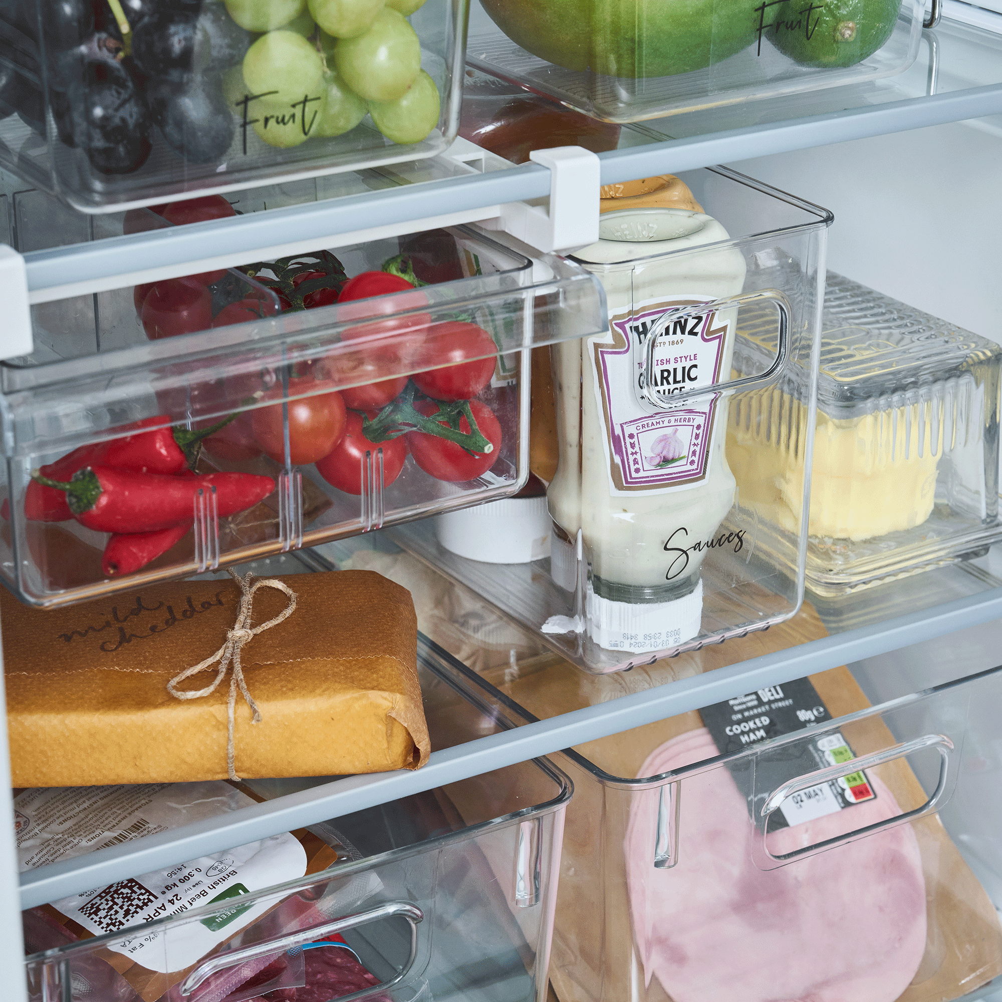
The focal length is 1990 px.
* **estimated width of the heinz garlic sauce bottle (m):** 0.07
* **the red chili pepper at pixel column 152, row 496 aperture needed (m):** 0.02
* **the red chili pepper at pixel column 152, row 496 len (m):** 0.08
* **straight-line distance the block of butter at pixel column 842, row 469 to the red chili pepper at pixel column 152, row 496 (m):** 0.35
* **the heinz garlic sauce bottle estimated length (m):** 0.18
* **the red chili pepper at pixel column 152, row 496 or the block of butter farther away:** block of butter
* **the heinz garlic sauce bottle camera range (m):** 0.80
